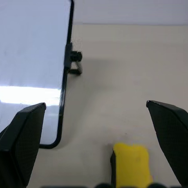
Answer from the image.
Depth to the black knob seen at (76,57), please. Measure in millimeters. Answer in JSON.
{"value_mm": 191}

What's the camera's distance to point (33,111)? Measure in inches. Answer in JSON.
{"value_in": 3.1}

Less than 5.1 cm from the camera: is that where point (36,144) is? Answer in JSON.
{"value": false}

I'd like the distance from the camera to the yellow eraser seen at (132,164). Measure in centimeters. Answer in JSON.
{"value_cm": 17.9}

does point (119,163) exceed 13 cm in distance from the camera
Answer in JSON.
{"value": true}

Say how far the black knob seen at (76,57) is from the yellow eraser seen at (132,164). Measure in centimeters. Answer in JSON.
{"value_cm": 14.1}

